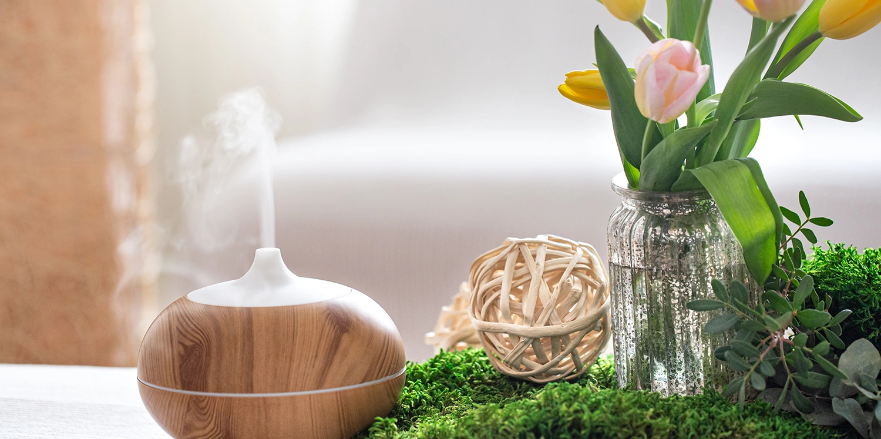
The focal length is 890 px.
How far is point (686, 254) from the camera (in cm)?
47.7
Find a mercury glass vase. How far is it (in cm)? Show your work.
Pixel: (665, 285)
Edge pixels: (667, 193), (669, 394)
Apparent size = √((669 - 667)² + (394 - 193)²) = 201 px
Physical size ≈ 10.9 cm
Distance = focal length × physical size / apparent size = 890 × 10.9 / 201 = 48.3 cm
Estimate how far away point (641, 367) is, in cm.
50.0
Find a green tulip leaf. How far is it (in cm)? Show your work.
Pixel: (622, 107)
Edge pixels: (597, 26), (638, 187)
Apparent size = √((638 - 597)² + (187 - 26)²) = 166 px
Physical size ≈ 8.9 cm
Distance = focal length × physical size / apparent size = 890 × 8.9 / 166 = 47.7 cm
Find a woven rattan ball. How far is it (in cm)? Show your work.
Pixel: (541, 308)
Edge pixels: (509, 239), (572, 376)
Apparent size = √((572 - 509)² + (376 - 239)²) = 151 px
Physical size ≈ 9.3 cm
Distance = focal length × physical size / apparent size = 890 × 9.3 / 151 = 54.8 cm
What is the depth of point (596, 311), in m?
0.533
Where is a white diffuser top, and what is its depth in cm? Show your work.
Pixel: (268, 285)
Edge pixels: (187, 294), (349, 287)
Apparent size = √((349 - 187)² + (294 - 287)²) = 162 px
Physical size ≈ 8.9 cm
Distance = focal length × physical size / apparent size = 890 × 8.9 / 162 = 48.9 cm
